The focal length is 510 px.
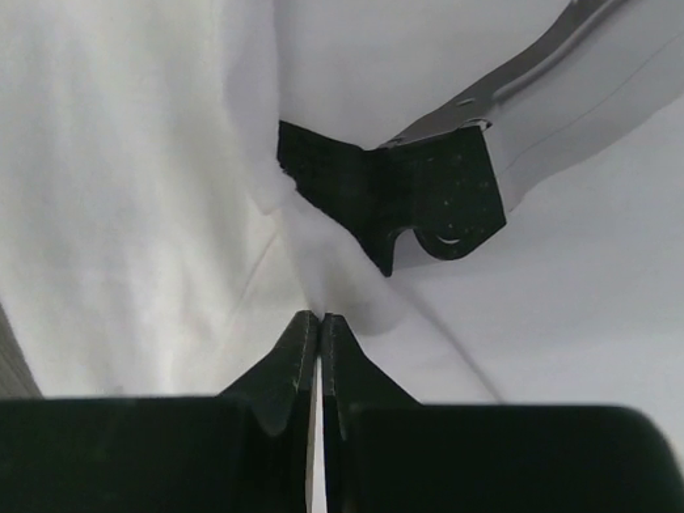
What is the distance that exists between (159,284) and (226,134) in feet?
0.175

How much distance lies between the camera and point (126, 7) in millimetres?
111

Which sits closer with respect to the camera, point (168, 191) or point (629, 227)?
point (168, 191)

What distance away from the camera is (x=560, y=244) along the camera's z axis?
0.524 feet

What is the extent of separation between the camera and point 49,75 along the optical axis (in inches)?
4.65

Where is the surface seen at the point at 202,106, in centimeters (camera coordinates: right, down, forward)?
(-3.4, -3.7, 12.5)

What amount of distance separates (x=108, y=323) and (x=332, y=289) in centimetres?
7.1

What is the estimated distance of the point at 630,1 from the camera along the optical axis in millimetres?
121

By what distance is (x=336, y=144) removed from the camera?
0.135 m

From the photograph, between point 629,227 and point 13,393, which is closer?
point 629,227

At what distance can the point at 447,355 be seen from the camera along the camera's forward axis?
182 millimetres

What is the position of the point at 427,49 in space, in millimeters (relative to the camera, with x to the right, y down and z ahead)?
(20, -49, 122)

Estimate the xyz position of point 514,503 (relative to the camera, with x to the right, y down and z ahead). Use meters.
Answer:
(0.010, 0.015, 0.031)

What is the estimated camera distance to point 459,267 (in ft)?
0.532

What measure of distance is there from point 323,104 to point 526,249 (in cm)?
7.8

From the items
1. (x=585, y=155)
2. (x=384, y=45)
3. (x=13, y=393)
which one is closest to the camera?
(x=384, y=45)

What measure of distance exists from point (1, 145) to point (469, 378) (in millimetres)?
164

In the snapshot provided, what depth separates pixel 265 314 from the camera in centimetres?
15.9

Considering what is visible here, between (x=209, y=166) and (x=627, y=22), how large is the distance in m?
0.108

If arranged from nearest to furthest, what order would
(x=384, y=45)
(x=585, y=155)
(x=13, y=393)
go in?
(x=384, y=45), (x=585, y=155), (x=13, y=393)

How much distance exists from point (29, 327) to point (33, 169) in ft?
0.165

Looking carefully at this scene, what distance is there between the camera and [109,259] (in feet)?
0.484

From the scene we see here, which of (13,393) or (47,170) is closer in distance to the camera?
(47,170)
